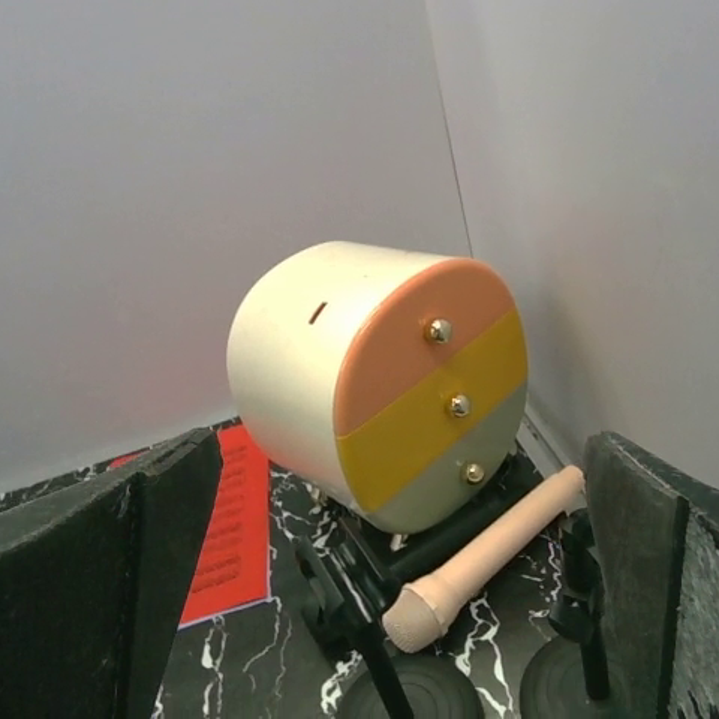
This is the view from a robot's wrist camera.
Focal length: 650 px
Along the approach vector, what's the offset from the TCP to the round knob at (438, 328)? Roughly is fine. About 11 in.
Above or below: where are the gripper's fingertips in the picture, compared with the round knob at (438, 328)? Below.
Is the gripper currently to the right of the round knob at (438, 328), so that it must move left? no
